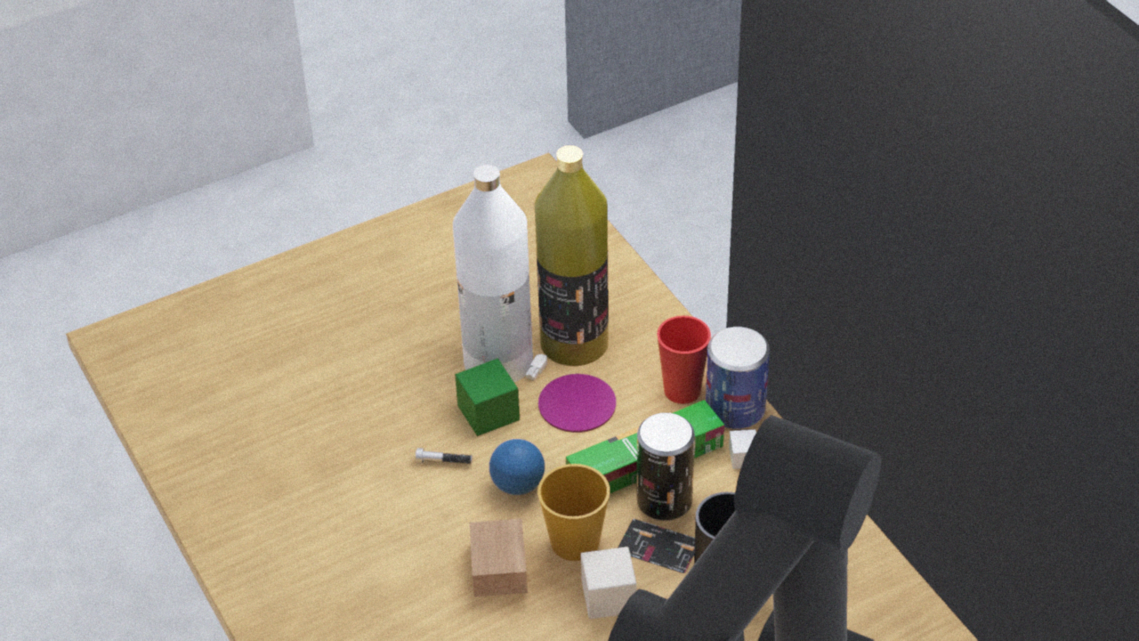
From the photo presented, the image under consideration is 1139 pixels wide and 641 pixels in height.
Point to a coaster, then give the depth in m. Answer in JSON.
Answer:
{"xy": [577, 402], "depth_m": 2.502}

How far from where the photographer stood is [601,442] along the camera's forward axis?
240.6 centimetres

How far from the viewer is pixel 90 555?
353.0 cm

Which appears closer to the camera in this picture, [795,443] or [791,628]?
[795,443]

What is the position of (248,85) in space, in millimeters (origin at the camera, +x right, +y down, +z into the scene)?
(-655, -479, 4127)

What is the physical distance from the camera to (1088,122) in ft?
7.415

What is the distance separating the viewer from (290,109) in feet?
13.843

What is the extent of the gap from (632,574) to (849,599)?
25.1cm

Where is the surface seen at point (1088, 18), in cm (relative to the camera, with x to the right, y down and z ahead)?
(56.4, -32.8, 219.3)

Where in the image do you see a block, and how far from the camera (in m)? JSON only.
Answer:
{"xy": [497, 557], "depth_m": 2.286}

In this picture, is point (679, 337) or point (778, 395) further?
point (778, 395)

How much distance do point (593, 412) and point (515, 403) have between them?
10.0cm

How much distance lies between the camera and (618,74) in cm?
424.4

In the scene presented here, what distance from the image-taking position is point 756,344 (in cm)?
241.9

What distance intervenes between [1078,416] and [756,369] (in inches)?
16.58

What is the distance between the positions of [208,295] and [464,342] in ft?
1.242

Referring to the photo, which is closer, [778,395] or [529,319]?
[529,319]

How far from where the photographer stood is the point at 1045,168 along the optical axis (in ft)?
7.766

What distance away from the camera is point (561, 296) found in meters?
2.470
